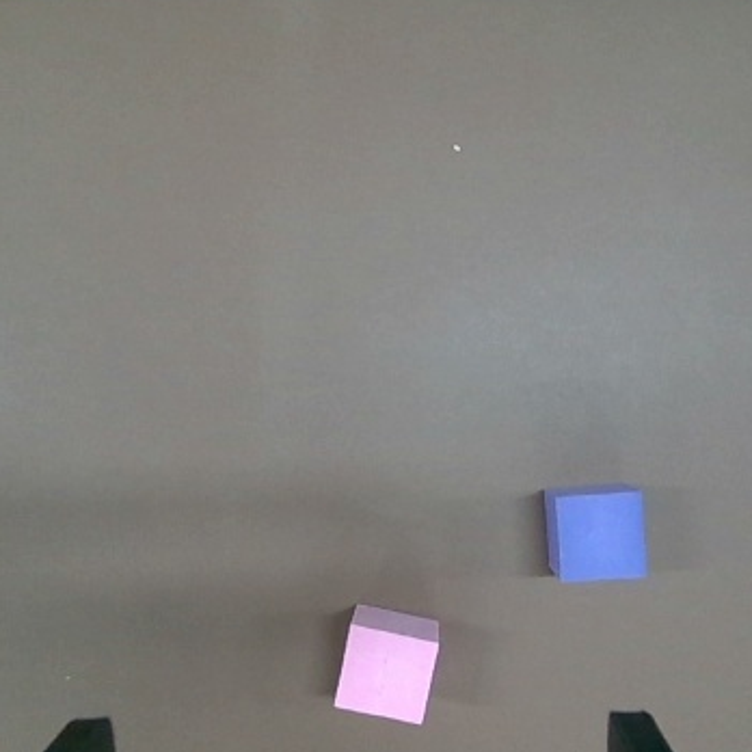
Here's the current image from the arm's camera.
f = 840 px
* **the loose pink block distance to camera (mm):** 582
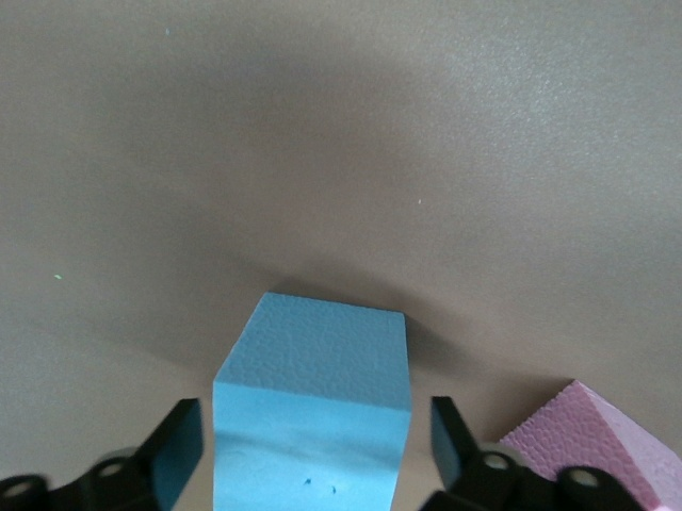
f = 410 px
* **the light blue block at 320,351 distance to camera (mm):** 136
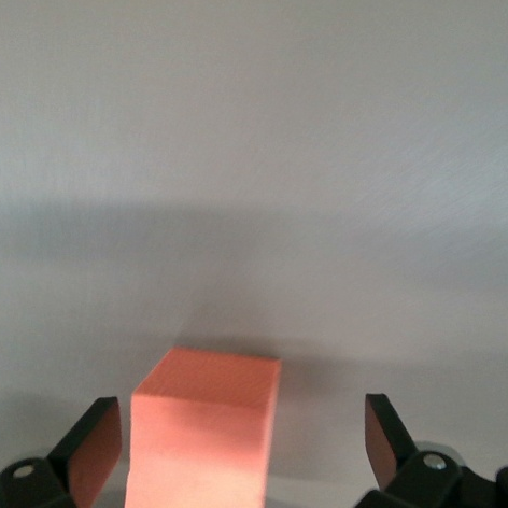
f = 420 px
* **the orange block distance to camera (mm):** 165
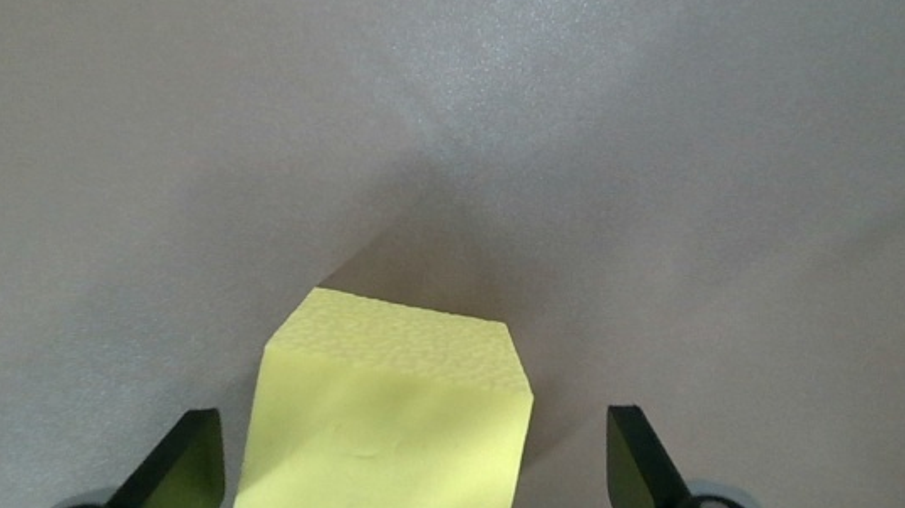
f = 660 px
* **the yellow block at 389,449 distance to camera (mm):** 140
